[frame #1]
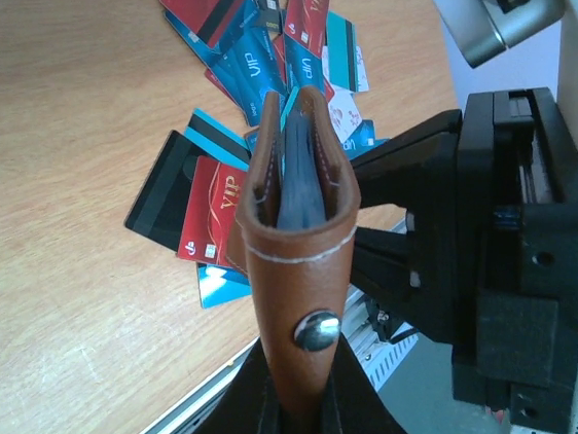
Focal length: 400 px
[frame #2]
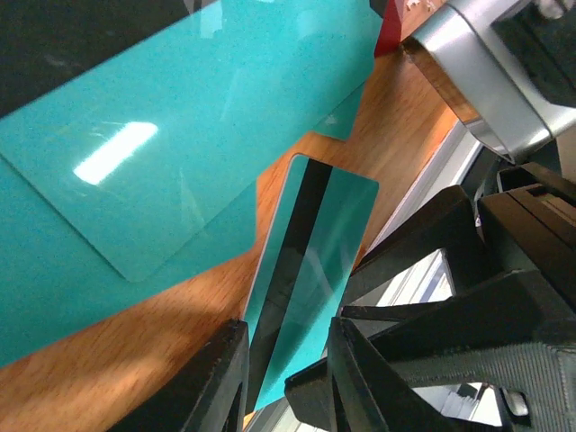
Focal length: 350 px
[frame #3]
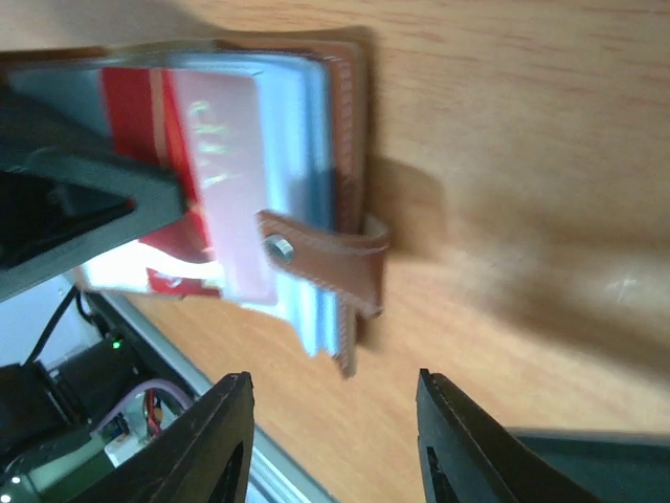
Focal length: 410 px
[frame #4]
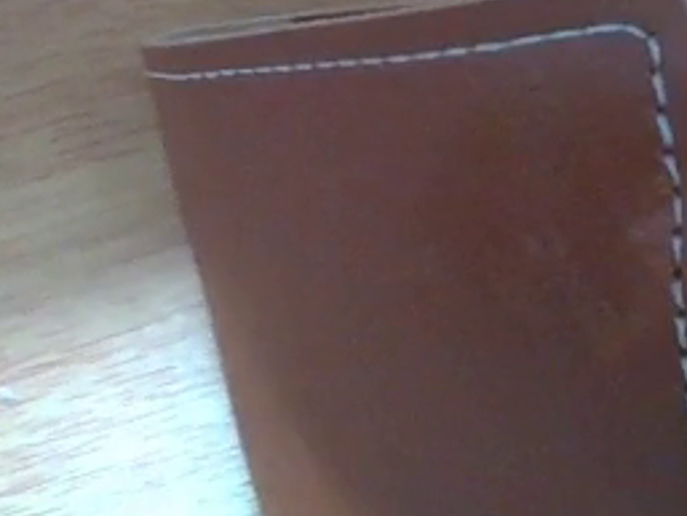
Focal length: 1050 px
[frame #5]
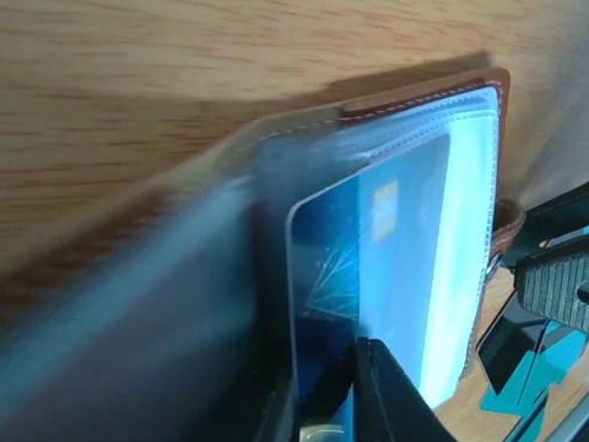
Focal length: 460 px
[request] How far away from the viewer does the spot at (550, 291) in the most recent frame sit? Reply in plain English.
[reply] From where the picture was taken, the spot at (550, 291) in the most recent frame is about 12.8 cm away.
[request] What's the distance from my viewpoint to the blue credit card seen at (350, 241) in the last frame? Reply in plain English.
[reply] Along the camera's viewing axis, the blue credit card seen at (350, 241) in the last frame is 8.5 cm out.
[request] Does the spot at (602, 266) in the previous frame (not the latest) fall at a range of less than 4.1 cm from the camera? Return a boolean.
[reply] false
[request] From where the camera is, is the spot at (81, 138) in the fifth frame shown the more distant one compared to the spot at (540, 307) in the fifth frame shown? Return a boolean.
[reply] false
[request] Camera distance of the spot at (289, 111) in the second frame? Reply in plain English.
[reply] The spot at (289, 111) in the second frame is at a depth of 8.2 cm.
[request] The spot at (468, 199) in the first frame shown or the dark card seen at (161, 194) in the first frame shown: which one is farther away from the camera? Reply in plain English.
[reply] Of the spot at (468, 199) in the first frame shown and the dark card seen at (161, 194) in the first frame shown, the one with the larger depth is the dark card seen at (161, 194) in the first frame shown.
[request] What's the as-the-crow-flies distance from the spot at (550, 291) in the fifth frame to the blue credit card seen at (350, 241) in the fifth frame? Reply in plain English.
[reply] The segment joining the spot at (550, 291) in the fifth frame and the blue credit card seen at (350, 241) in the fifth frame has a length of 7.7 cm.
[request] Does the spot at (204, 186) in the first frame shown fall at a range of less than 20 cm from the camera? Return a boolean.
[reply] false
